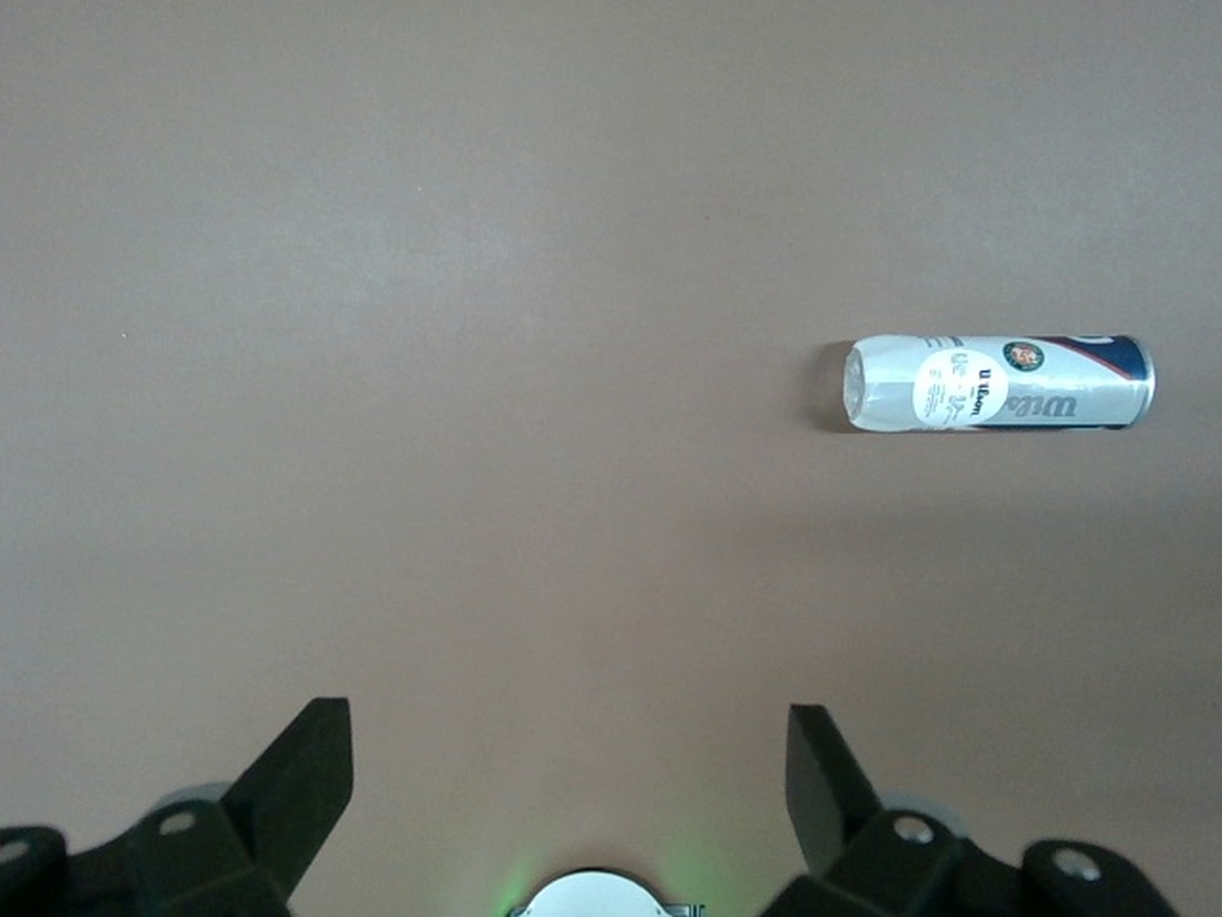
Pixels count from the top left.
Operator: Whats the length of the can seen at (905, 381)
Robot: 22 centimetres
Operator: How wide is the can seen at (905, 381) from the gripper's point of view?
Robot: 7 centimetres
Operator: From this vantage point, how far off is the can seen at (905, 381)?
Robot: 55 centimetres
